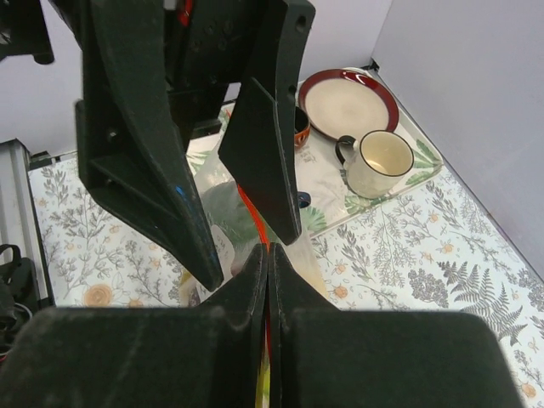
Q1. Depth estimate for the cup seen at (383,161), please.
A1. Approximately 56.1 cm

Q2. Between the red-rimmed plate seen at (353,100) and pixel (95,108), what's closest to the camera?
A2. Pixel (95,108)

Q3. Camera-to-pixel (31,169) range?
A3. Approximately 57.2 cm

